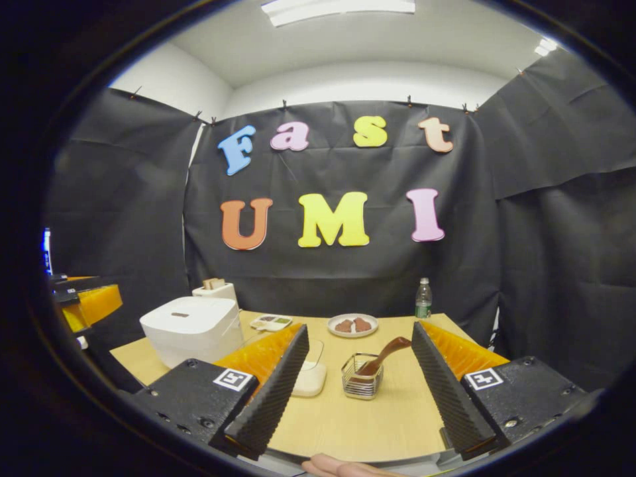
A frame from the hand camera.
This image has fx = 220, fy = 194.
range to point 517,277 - 68.0 centimeters
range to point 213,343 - 37.3 centimeters
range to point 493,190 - 85.2 centimeters
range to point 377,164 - 103.8 centimeters
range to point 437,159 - 96.7 centimeters
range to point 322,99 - 111.9 centimeters
